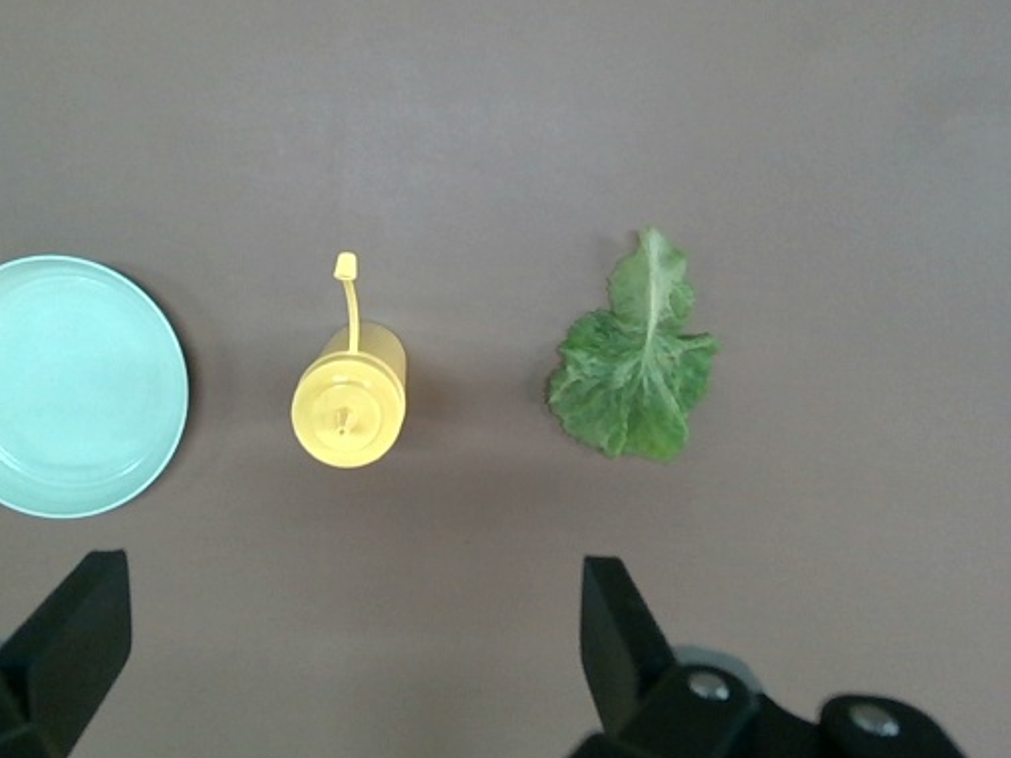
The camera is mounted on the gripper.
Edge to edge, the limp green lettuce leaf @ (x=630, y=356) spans 0.11 meters.
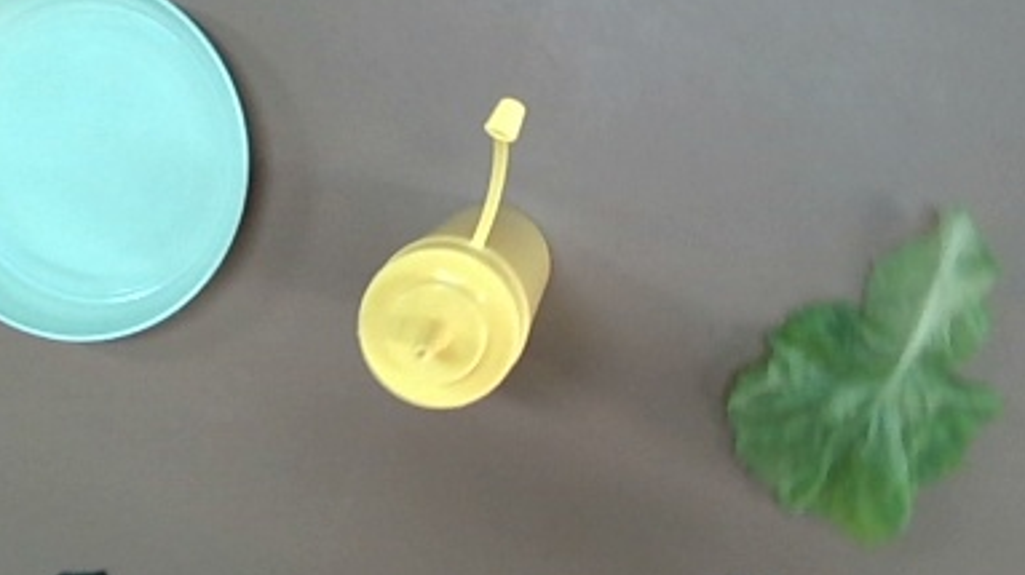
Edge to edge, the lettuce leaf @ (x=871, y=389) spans 0.11 meters.
